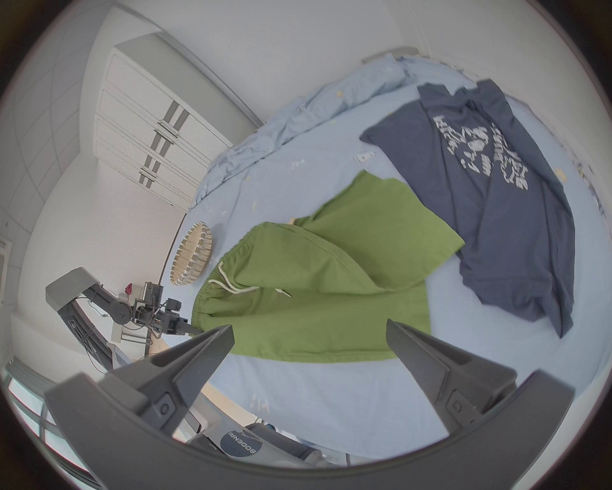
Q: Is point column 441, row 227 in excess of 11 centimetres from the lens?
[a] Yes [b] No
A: a
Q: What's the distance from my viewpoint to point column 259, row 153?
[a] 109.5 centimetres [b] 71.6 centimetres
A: b
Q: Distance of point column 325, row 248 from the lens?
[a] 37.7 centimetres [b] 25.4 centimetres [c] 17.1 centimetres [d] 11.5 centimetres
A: b
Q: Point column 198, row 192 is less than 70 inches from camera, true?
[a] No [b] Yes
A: b
